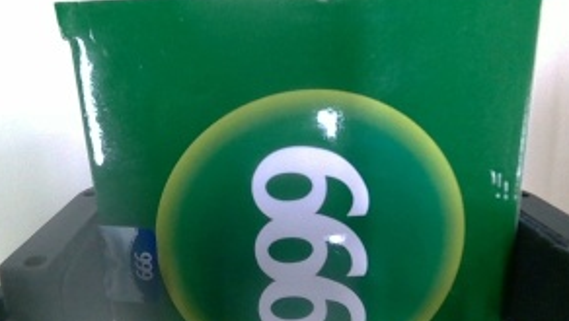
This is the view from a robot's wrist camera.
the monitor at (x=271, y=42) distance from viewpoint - Not in view
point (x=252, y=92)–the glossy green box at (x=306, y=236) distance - 27 millimetres
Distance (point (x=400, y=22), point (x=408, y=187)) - 27 millimetres
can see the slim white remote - False
